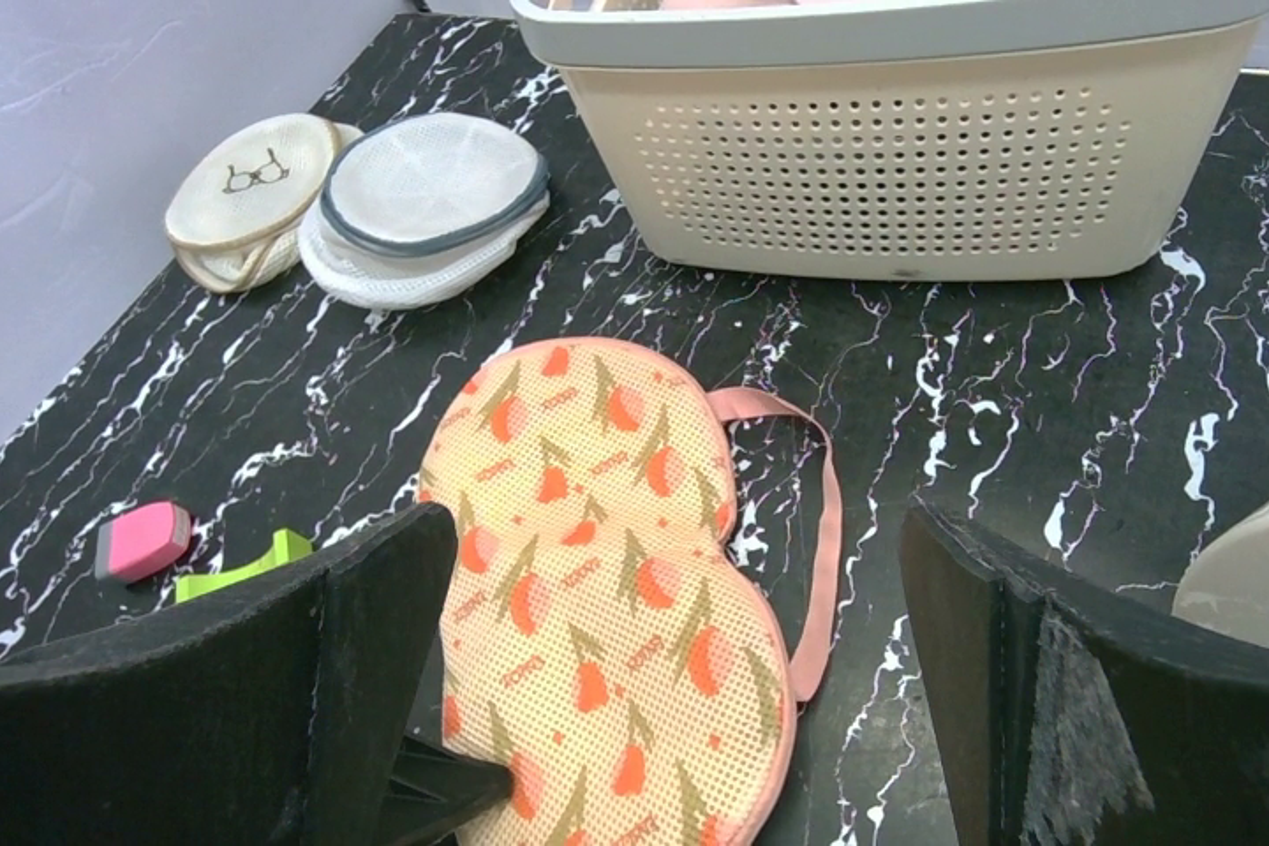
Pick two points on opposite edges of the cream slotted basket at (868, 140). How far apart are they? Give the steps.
Real size ≈ 31.5 cm
Edge pixels: (594, 140), (1206, 140)
Apparent size = 1206 − 594 = 612 px
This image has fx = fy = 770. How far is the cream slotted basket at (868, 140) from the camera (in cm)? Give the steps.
Depth = focal length × real size / apparent size = 770 × 31.5 / 612 = 39.6 cm
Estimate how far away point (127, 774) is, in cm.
6.5
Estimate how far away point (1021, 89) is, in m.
0.339
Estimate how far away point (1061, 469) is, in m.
0.401
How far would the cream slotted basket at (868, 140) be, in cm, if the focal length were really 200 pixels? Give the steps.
Depth = focal length × real size / apparent size = 200 × 31.5 / 612 = 10.3 cm
